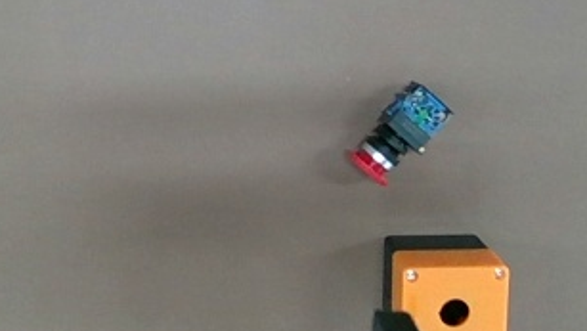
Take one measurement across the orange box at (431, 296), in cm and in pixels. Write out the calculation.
Physical size ~ 8.8 cm
Opposite edges: (385, 296), (507, 296)
Apparent size = 507 - 385 = 122 px
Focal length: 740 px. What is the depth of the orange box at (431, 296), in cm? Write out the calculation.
Distance from the camera = focal length * physical size / apparent size = 740 * 8.8 / 122 = 53.4 cm
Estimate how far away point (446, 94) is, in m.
0.579
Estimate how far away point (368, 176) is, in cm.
58.9
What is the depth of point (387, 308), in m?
0.601
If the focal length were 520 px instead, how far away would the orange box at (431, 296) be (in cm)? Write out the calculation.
Distance from the camera = focal length * physical size / apparent size = 520 * 8.8 / 122 = 37.5 cm
